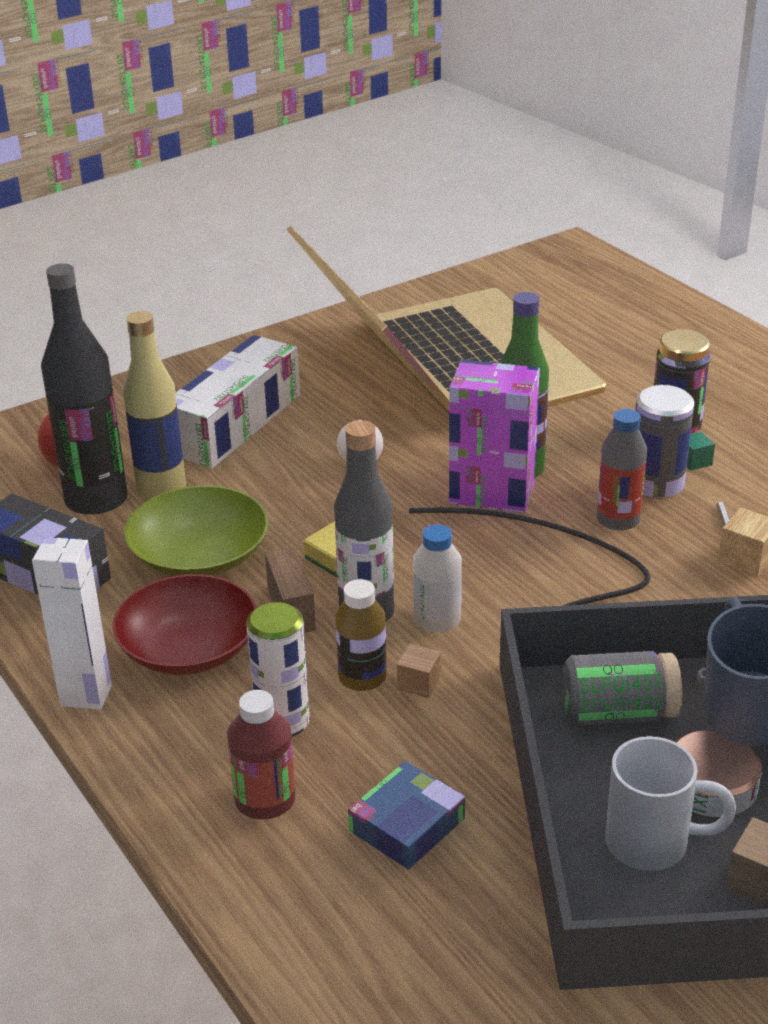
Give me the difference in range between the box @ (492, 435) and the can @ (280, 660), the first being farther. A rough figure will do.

0.3 m.

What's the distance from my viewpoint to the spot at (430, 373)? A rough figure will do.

2.0 m.

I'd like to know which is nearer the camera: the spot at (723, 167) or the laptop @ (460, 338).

The laptop @ (460, 338).

